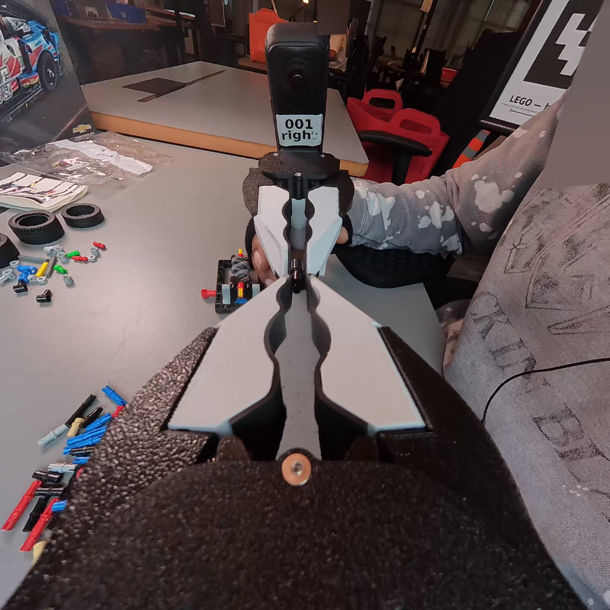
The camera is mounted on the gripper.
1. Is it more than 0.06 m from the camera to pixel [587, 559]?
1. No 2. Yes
2
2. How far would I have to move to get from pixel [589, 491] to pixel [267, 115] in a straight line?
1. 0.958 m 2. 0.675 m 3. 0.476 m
1
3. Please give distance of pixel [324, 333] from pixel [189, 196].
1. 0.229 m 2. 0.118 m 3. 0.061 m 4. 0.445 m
4
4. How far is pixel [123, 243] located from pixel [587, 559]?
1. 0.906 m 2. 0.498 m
2
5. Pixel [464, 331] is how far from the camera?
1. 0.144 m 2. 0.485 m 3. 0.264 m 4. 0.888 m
3
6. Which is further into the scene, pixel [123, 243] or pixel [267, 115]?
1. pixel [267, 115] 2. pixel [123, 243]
1
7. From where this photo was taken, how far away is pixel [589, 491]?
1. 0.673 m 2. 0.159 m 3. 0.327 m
2
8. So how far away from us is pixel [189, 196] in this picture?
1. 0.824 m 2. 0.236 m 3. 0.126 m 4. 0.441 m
4
